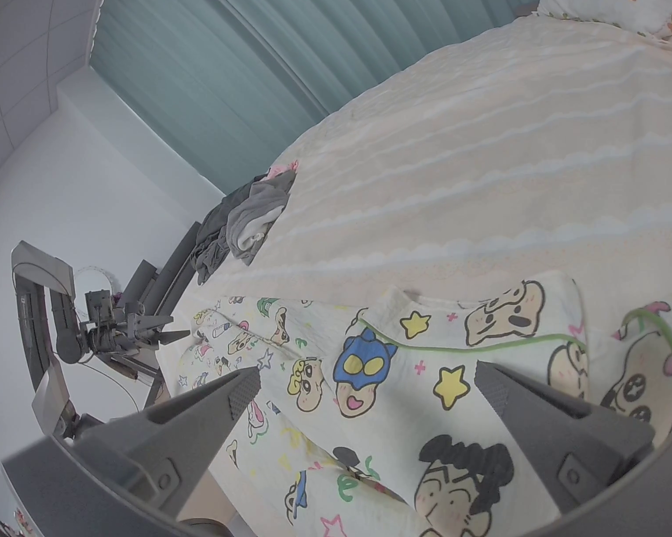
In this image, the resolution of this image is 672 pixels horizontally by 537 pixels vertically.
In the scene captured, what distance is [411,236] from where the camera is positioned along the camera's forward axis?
210mm

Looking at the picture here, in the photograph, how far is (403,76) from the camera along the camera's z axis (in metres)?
0.708

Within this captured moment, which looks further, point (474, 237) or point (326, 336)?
point (326, 336)

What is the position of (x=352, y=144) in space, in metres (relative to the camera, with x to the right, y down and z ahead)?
(0.035, -0.302, 0.509)

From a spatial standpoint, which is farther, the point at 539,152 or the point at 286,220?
the point at 286,220

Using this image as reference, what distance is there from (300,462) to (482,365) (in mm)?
129

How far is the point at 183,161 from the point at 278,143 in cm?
127.8

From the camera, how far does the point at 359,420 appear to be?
11.6cm

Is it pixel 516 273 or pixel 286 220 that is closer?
pixel 516 273

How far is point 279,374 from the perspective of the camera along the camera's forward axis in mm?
188

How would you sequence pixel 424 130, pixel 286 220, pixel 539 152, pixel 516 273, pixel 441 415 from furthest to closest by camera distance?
pixel 286 220, pixel 424 130, pixel 539 152, pixel 516 273, pixel 441 415

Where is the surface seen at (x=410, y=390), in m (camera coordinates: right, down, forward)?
(0.040, 0.068, 0.113)

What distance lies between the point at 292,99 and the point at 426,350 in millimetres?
1796

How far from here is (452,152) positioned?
0.774 ft

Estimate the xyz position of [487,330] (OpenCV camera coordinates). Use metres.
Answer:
(0.079, 0.034, 0.103)

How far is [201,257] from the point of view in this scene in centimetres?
72.3

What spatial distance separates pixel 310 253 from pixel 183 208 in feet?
8.318

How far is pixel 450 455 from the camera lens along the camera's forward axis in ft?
0.242

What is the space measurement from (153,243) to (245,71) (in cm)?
179.9

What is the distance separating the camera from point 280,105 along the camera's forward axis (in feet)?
4.695

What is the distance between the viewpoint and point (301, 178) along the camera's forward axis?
0.630 m

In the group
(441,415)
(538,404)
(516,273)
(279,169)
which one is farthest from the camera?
(279,169)

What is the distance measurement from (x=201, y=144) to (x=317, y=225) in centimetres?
232.3
